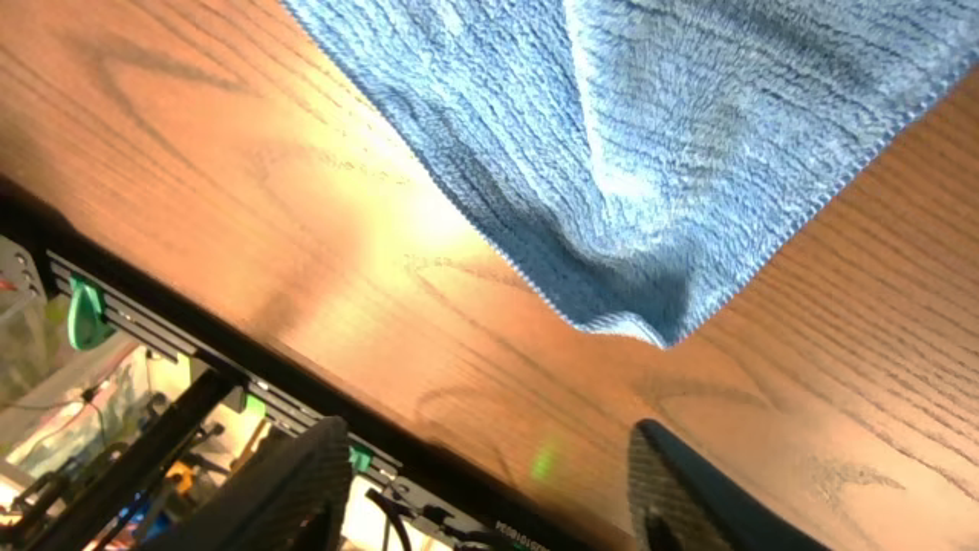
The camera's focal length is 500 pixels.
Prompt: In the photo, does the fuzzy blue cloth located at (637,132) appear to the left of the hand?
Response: No.

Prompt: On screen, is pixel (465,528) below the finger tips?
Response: Yes.

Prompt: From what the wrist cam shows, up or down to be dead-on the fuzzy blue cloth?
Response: Up.

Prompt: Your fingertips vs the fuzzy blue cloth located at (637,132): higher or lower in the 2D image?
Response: Lower.

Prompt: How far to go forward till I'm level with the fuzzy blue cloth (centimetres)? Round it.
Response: Roughly 10cm.

